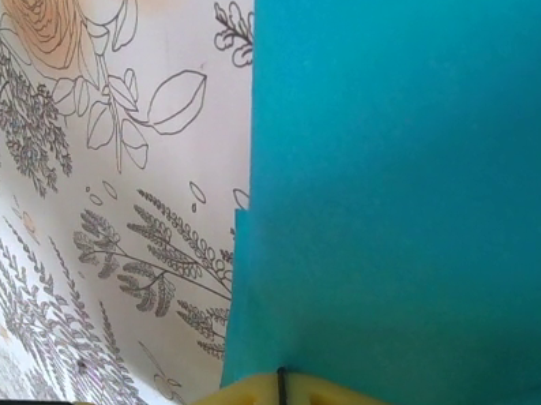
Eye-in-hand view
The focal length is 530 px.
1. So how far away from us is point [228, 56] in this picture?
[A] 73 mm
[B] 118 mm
[A] 73 mm
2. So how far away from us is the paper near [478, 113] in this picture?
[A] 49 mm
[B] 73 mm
[A] 49 mm
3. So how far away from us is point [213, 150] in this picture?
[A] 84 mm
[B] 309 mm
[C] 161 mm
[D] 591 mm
[A] 84 mm
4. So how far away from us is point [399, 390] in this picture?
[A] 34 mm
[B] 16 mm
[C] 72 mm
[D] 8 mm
[C] 72 mm
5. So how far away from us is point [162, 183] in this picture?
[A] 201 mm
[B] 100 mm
[B] 100 mm
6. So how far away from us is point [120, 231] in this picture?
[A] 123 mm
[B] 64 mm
[A] 123 mm
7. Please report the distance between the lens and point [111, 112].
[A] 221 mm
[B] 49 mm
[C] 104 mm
[C] 104 mm
